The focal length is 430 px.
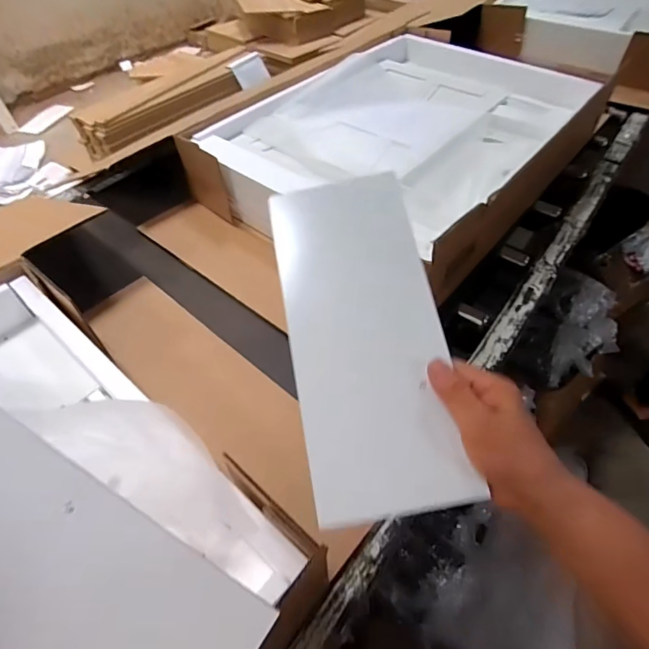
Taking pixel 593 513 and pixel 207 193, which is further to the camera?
pixel 207 193

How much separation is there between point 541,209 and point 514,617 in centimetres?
110.6

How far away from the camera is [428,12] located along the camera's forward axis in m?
1.526

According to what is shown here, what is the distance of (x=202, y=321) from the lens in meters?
0.784

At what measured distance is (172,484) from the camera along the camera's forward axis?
1.617ft

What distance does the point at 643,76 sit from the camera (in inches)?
55.34

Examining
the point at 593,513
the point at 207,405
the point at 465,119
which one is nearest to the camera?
the point at 593,513

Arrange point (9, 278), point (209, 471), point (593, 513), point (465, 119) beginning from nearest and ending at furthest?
point (593, 513) < point (209, 471) < point (9, 278) < point (465, 119)

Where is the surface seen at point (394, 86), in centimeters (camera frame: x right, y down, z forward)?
(18.6, -63.5, 114.8)

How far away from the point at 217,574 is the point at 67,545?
86 mm

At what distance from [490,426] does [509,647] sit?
128.2 cm

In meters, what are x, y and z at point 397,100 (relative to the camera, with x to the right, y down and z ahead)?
(0.191, -0.584, 1.123)

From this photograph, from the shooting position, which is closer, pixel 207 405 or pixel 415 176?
pixel 207 405

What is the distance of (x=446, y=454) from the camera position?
319 mm

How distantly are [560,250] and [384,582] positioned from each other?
2.737 ft

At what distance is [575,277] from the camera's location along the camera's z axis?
114.3 cm

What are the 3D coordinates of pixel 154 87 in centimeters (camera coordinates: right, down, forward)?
(-90.5, -126.3, 229.1)

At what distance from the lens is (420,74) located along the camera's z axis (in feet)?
4.013

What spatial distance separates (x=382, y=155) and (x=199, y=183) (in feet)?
1.333

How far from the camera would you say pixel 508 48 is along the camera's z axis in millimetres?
1549

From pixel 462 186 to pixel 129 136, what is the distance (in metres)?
1.769

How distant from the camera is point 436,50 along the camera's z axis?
132.0cm

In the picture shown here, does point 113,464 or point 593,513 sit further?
point 113,464
